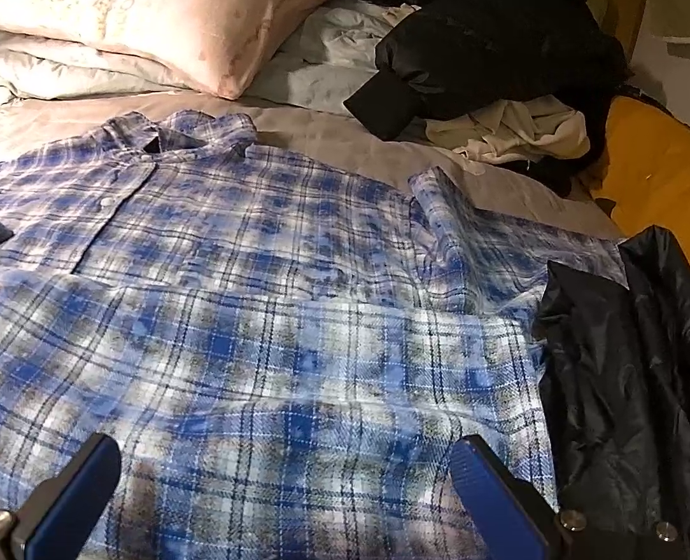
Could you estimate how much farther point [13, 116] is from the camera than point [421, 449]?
317 millimeters
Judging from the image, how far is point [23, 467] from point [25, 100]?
785 millimeters
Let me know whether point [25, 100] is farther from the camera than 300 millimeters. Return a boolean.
True
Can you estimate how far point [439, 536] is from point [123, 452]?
129 millimeters
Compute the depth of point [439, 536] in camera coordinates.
131 millimeters
